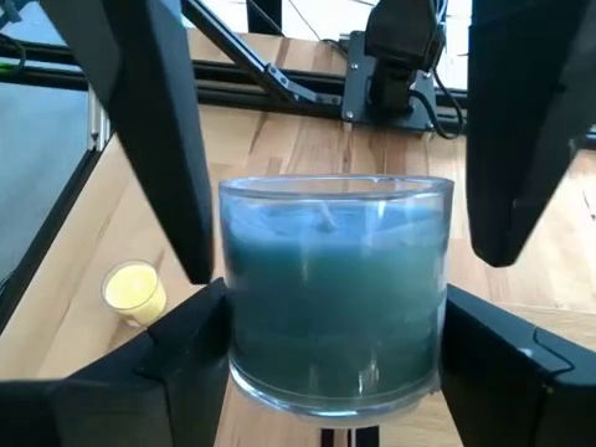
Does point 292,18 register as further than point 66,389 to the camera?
Yes

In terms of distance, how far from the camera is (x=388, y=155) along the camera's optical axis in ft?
1.718

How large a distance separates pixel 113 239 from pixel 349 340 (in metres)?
0.422

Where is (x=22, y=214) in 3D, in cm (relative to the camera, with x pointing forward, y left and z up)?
(143.9, 99.5, 3.4)

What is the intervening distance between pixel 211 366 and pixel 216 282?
25mm

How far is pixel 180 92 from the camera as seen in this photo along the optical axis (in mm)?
71

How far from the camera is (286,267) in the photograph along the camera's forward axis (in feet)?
0.234

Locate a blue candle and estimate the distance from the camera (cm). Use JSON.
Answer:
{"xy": [332, 292], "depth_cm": 7.0}

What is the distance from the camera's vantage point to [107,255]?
0.427 metres

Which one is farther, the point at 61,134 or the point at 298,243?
the point at 61,134

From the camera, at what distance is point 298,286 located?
0.234ft

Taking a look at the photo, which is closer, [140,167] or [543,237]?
[140,167]

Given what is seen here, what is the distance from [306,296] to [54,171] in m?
1.773

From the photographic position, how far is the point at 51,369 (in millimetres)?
359

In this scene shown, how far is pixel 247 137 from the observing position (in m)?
0.534

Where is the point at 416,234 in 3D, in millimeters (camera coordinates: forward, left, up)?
(72, -21, -2)

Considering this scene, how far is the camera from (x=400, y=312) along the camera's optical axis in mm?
73
